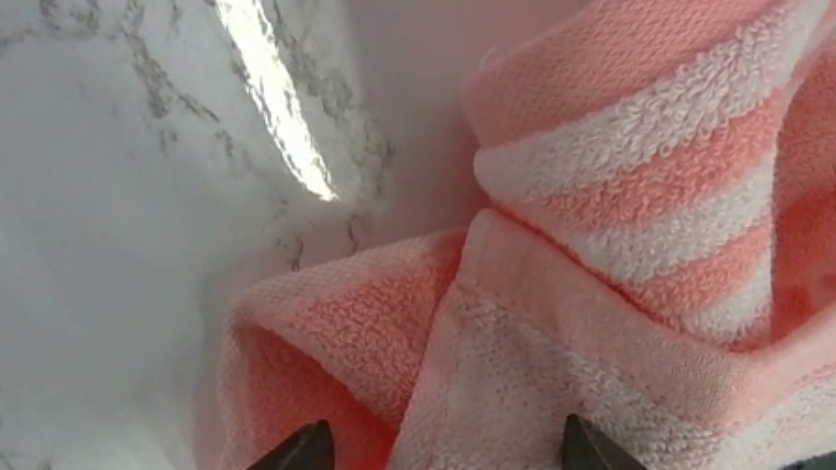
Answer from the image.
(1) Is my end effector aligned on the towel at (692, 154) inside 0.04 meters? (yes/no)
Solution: no
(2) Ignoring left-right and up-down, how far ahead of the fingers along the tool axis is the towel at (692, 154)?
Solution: Close to 23 millimeters.
